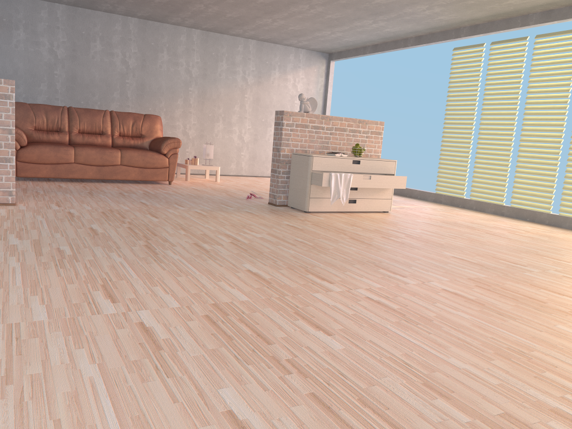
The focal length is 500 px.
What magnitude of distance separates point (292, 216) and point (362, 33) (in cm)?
417

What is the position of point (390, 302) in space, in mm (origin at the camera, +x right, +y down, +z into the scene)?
(514, 432, 2430)

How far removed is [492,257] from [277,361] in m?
2.57

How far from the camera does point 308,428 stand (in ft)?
4.29

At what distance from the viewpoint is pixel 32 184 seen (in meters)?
5.80

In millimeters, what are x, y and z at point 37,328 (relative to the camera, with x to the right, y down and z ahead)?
(-902, 415, 1799)

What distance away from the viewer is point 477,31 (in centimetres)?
664

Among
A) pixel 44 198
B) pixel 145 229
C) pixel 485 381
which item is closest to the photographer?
pixel 485 381

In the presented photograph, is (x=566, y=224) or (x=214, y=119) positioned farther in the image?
(x=214, y=119)

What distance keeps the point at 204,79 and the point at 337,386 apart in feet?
25.6

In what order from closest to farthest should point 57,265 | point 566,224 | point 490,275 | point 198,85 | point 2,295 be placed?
1. point 2,295
2. point 57,265
3. point 490,275
4. point 566,224
5. point 198,85

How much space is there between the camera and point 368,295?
251cm

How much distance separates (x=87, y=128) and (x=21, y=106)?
836 mm

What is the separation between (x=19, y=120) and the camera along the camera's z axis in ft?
21.2

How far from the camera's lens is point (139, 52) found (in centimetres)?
802

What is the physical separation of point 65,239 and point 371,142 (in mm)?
3893

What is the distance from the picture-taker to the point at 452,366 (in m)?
1.76

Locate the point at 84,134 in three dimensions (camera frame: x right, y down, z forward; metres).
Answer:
(-2.77, -1.10, 6.82)

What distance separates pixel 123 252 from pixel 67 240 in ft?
1.52

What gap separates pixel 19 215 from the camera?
12.6 ft

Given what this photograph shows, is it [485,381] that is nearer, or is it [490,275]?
[485,381]

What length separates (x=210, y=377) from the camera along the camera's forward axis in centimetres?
154
